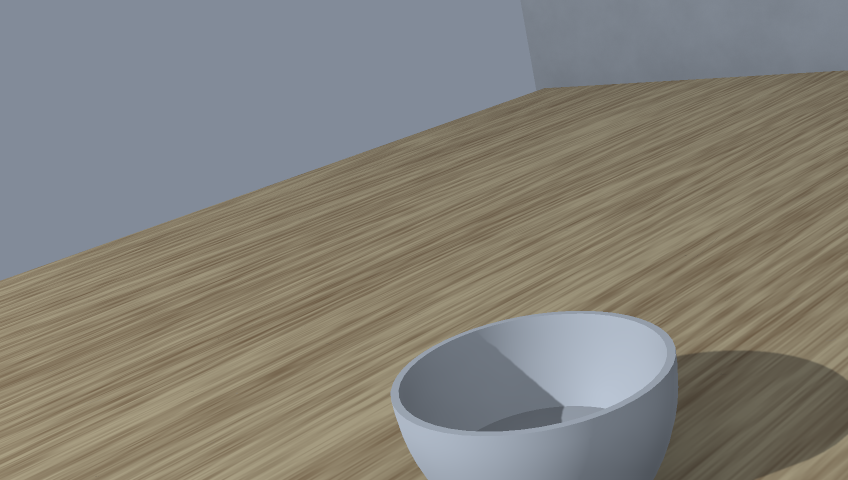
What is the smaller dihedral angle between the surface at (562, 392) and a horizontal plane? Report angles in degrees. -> 67 degrees.
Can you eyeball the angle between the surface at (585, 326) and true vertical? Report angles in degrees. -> 3 degrees.
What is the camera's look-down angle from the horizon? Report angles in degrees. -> 15 degrees.
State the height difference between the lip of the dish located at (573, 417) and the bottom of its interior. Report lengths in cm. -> 3.1 centimeters.
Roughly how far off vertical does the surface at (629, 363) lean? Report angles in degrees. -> 13 degrees.
